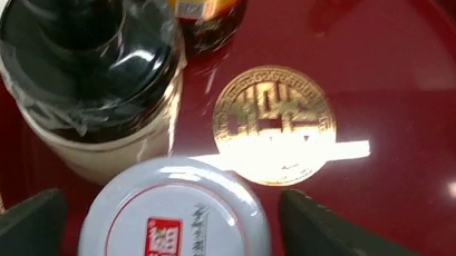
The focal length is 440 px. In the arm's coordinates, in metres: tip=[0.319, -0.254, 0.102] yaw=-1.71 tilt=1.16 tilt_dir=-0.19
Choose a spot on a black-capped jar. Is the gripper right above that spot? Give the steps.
Black-capped jar: pixel (91, 46)
Spot straight below the gripper: (169, 200)
Error right in the image ≈ -0.025 m
Error up in the image ≈ 0.036 m
Image right, in the arm's axes = (cos(yaw), sin(yaw)) = (cos(-1.71), sin(-1.71)) = (-0.139, -0.990)
Image up, in the arm's axes = (-sin(yaw), cos(yaw)) = (0.990, -0.139)
Move = error right × image right + error up × image up = -0.025 × (-0.139, -0.990) + 0.036 × (0.990, -0.139) = (0.039, 0.020) m
New position = tip + move = (0.319, -0.254) + (0.039, 0.020) = (0.358, -0.234) m
Length of the move = √(0.039² + 0.020²) = 0.044 m
Lined up (within 0.02 m)? 0.044 ≥ 0.02, so no
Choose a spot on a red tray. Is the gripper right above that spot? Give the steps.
Red tray: pixel (381, 39)
Spot straight below the gripper: (169, 200)
Error right in the image ≈ 0.137 m
Error up in the image ≈ 0.116 m
Image right, in the arm's axes = (cos(yaw), sin(yaw)) = (cos(-1.71), sin(-1.71)) = (-0.139, -0.990)
Image up, in the arm's axes = (-sin(yaw), cos(yaw)) = (0.990, -0.139)
Move = error right × image right + error up × image up = 0.137 × (-0.139, -0.990) + 0.116 × (0.990, -0.139) = (0.096, -0.152) m
New position = tip + move = (0.319, -0.254) + (0.096, -0.152) = (0.415, -0.406) m
Length of the move = √(0.096² + (-0.152)²) = 0.180 m
Lined up (within 0.02 m)? 0.180 ≥ 0.02, so no
